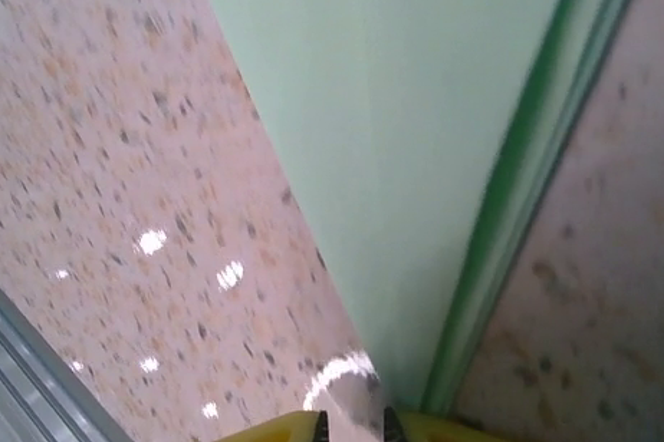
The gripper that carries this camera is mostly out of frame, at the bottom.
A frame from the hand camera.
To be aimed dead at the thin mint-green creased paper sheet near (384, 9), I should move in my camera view up.
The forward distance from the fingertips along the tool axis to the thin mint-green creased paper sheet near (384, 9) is 8 mm.
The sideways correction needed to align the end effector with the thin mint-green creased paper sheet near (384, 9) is 3 mm right.
